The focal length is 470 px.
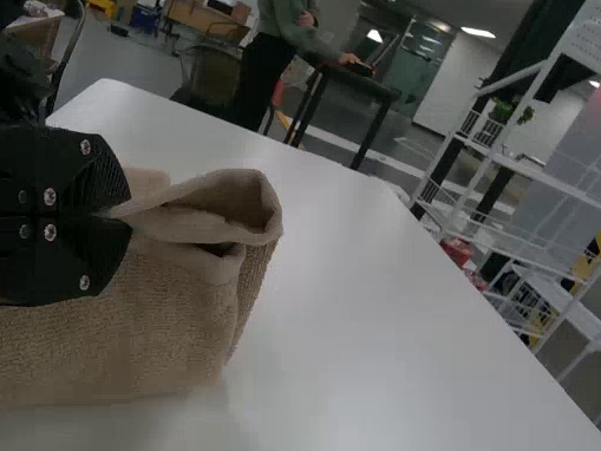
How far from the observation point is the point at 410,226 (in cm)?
78.6

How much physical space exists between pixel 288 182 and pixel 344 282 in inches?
10.50

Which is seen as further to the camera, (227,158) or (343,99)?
(343,99)

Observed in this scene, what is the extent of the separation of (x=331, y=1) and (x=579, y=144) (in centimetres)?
475.2

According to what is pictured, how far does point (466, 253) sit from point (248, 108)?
1278 millimetres

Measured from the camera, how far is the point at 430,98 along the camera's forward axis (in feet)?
22.938

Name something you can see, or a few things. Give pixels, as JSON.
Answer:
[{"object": "towel", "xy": [129, 344]}]

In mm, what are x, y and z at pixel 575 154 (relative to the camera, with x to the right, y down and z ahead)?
(1425, -373, 2428)

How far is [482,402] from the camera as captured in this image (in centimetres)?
41.3

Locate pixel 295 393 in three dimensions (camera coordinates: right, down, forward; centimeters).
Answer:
(-0.3, 11.7, 32.5)

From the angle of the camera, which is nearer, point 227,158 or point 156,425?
point 156,425

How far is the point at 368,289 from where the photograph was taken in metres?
0.516

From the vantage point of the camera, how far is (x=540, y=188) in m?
2.511

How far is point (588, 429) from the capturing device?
0.443 meters

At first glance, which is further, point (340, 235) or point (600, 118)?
point (600, 118)

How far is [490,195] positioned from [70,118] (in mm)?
2055

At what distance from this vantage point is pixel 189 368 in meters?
0.274

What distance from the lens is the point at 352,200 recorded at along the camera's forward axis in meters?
0.788
